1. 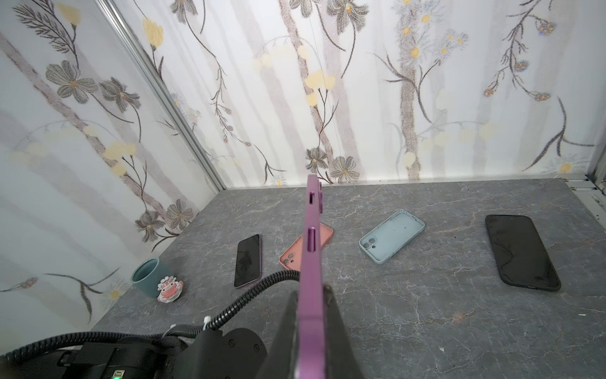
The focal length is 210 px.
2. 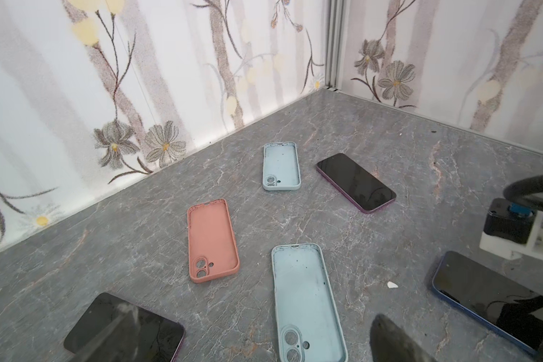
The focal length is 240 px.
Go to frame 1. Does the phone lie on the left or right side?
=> Right
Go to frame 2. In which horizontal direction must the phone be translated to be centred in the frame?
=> Left
